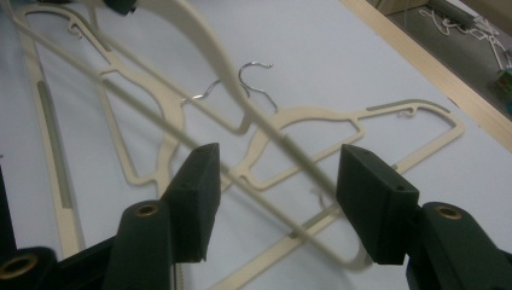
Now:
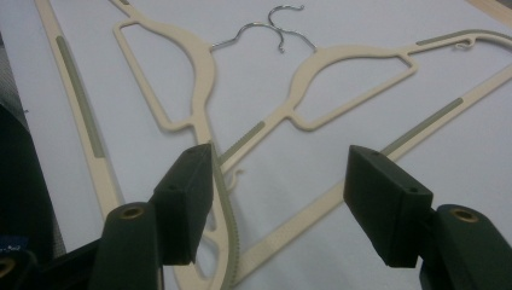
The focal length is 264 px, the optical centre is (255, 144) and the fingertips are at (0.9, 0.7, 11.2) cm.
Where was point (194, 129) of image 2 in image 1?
[157, 185]
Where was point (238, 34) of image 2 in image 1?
[209, 89]
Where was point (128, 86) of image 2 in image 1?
[101, 136]
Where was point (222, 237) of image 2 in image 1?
out of view
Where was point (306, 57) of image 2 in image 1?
[267, 116]
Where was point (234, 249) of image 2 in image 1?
out of view
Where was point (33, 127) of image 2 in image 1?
[6, 173]
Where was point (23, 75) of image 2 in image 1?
[2, 119]
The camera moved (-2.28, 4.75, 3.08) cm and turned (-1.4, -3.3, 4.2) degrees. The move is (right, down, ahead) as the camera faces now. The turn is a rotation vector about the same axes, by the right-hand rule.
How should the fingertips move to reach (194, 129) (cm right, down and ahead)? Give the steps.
In image 1: (157, 185)
Lens distortion: small
Corrected for the turn = (157, 185) rotated by (1.4, 3.3, -4.2) degrees = (177, 184)
Disparity in y = 184 - 129 = 55 px
Pixels from centre = 184 - 144 = 40 px
Depth = (focal length * move down - pixels from centre * move ahead) / disparity = (264 * 4.75 - 40 * 3.08) / 55 = (1254 - 123.2) / 55 = 1130.8 / 55 = 20.6 cm
Right of the camera = (x - centre x) * depth / focal length = (194 - 255) * 20.6 / 264 = -4.8 cm
Down from the camera = (y - centre y) * depth / focal length = (129 - 144) * 20.6 / 264 = -1.2 cm
From the fingertips = (right, down, depth) - fingertips = (-4.8, -1.2, 20.6) - (0.9, 0.7, 11.2) = (-5.7, -1.9, 9.4) cm
Between the fingers? no
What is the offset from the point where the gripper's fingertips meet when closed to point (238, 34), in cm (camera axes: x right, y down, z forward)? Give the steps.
In image 1: (209, 89)
Lens distortion: small
Corrected for the turn = (209, 89) rotated by (1.4, 3.3, -4.2) degrees = (220, 86)
Disparity in y = 86 - 34 = 52 px
Pixels from centre = 86 - 144 = -58 px
Depth = (focal length * move down - pixels from centre * move ahead) / disparity = (264 * 4.75 - (-58) * 3.08) / 52 = (1254 - (-178.64)) / 52 = 1432.64 / 52 = 27.6 cm
Right of the camera = (x - centre x) * depth / focal length = (238 - 255) * 27.6 / 264 = -1.8 cm
Down from the camera = (y - centre y) * depth / focal length = (34 - 144) * 27.6 / 264 = -11.5 cm
From the fingertips = (right, down, depth) - fingertips = (-1.8, -11.5, 27.6) - (0.9, 0.7, 11.2) = (-2.7, -12.2, 16.4) cm
Between the fingers? no
